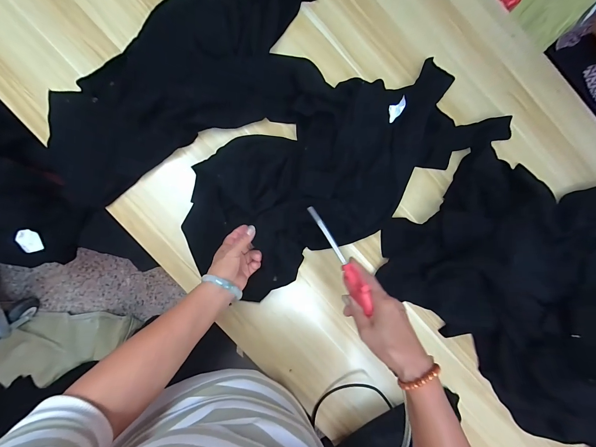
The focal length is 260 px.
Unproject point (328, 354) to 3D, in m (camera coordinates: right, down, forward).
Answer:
(0.063, 0.272, 0.543)

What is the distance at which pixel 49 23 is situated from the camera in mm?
506

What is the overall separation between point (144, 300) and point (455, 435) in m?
1.259

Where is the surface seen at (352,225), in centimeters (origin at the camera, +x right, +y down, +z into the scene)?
(11.8, 0.4, 56.4)

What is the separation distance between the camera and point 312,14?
0.590 m

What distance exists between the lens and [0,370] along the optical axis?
1.113 metres

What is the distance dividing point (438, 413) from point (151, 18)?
2.583 ft

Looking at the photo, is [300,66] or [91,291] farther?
[91,291]

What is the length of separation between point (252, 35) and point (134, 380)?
0.611 m

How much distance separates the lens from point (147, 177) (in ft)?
1.702

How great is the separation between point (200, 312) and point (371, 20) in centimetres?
74.4

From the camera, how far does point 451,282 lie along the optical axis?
0.541 meters

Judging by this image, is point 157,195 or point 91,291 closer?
point 157,195

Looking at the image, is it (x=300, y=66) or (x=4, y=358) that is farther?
(x=4, y=358)

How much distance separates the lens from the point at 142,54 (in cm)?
50.4

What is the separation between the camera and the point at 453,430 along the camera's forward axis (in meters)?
0.301

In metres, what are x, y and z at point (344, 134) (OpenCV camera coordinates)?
(0.092, -0.173, 0.512)

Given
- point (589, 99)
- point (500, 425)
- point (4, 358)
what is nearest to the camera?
point (500, 425)

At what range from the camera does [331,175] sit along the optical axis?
0.524 metres

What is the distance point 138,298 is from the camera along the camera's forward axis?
1.195 m

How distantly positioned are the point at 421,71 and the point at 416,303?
1.724ft

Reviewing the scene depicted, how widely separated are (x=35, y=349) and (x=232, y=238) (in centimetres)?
132.4

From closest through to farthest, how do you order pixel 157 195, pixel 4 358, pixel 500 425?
1. pixel 157 195
2. pixel 500 425
3. pixel 4 358
